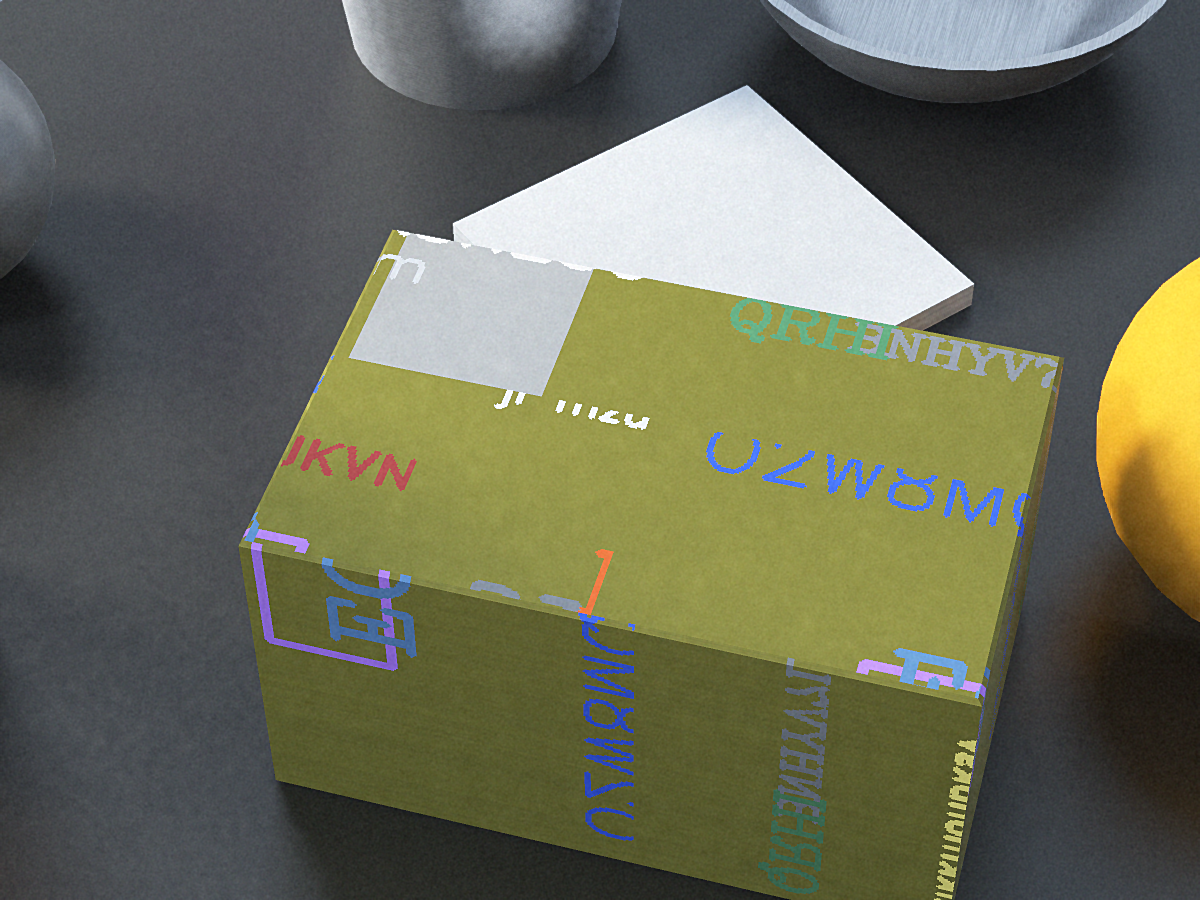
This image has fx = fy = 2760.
Input: Which would the camera see as farther away: the box at (x=651, y=571) or the point at (x=222, y=551)?
Output: The point at (x=222, y=551)
Input: Which would the camera see as farther away: the point at (x=638, y=262) or the point at (x=633, y=323)?
Output: The point at (x=638, y=262)
Input: Which would the camera see as farther away: the point at (x=689, y=845) or the point at (x=746, y=110)?
Output: The point at (x=746, y=110)
Input: I'd like the distance from the camera to the point at (x=954, y=437).
Output: Roughly 461 mm
Input: What's the depth of the point at (x=302, y=644) in this frame?
Output: Roughly 462 mm
